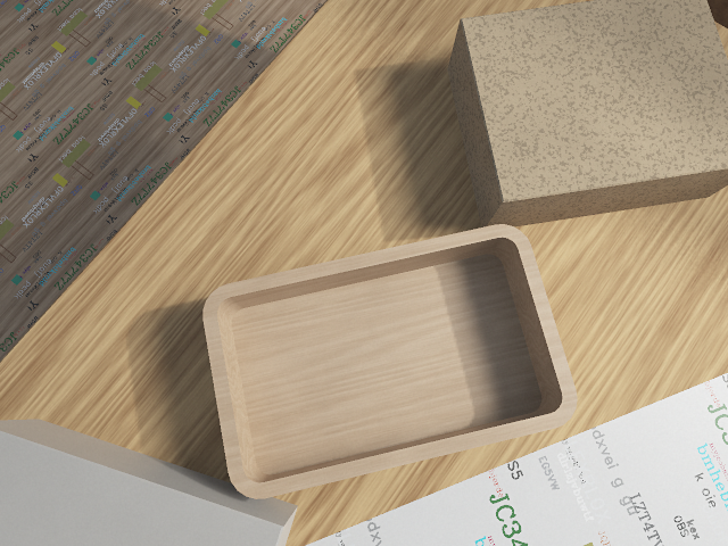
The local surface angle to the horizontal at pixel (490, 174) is 89 degrees.
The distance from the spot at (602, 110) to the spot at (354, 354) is 18.6 cm.
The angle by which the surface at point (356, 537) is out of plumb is 90 degrees.
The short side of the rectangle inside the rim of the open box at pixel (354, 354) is 9.1 cm.
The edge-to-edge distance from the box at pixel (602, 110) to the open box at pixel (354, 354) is 0.8 cm.
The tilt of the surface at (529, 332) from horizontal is 89 degrees.
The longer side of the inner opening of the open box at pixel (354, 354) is 15.7 cm.
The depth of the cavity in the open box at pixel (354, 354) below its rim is 3.3 cm.
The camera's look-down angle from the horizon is 76 degrees.
